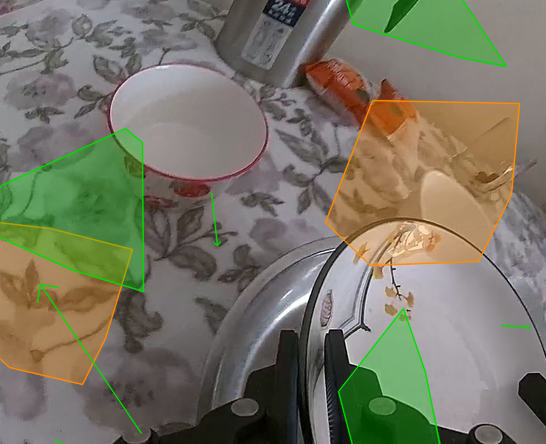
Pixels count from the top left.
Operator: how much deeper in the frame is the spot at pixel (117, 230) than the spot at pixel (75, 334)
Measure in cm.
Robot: ~4.5 cm
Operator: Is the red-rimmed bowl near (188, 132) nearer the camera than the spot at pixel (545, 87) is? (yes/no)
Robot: yes
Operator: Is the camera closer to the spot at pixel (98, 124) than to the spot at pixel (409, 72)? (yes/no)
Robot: yes
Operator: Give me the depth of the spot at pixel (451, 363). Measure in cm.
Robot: ~17.0 cm
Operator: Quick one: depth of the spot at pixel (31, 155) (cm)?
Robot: ~22.0 cm
